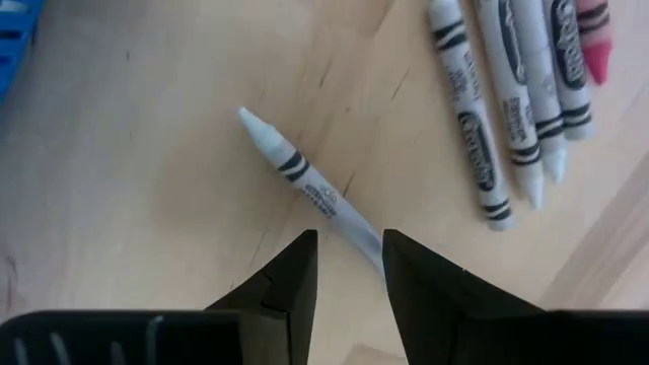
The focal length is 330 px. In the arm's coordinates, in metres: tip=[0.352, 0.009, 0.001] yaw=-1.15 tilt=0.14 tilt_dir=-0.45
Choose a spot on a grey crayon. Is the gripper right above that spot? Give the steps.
Grey crayon: pixel (308, 184)
Going straight down, the gripper lands at: (351, 232)
Error right in the picture: about -0.015 m
Error up in the picture: about 0.019 m
Picture right, in the arm's axes = (cos(yaw), sin(yaw)) = (cos(-1.15), sin(-1.15)) = (0.408, -0.913)
Picture up, in the arm's axes = (-sin(yaw), cos(yaw)) = (0.913, 0.408)
Move = error right * picture right + error up * picture up = -0.015 * (0.408, -0.913) + 0.019 * (0.913, 0.408) = (0.011, 0.021) m
New position = tip + move = (0.352, 0.009) + (0.011, 0.021) = (0.363, 0.030) m
Length of the move = sqrt(0.011^2 + 0.021^2) = 0.024 m
Lined up (within 0.02 m)? 0.024 >= 0.02, so no
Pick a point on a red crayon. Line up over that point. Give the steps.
Red crayon: pixel (593, 41)
Going straight down, the gripper lands at: (351, 232)
Error right in the picture: about 0.073 m
Error up in the picture: about 0.063 m
Picture right, in the arm's axes = (cos(yaw), sin(yaw)) = (cos(-1.15), sin(-1.15)) = (0.408, -0.913)
Picture up, in the arm's axes = (-sin(yaw), cos(yaw)) = (0.913, 0.408)
Move = error right * picture right + error up * picture up = 0.073 * (0.408, -0.913) + 0.063 * (0.913, 0.408) = (0.087, -0.041) m
New position = tip + move = (0.352, 0.009) + (0.087, -0.041) = (0.439, -0.032) m
Length of the move = sqrt(0.087^2 + (-0.041)^2) = 0.096 m
Already lined up (within 0.02 m)? 0.096 >= 0.02, so no
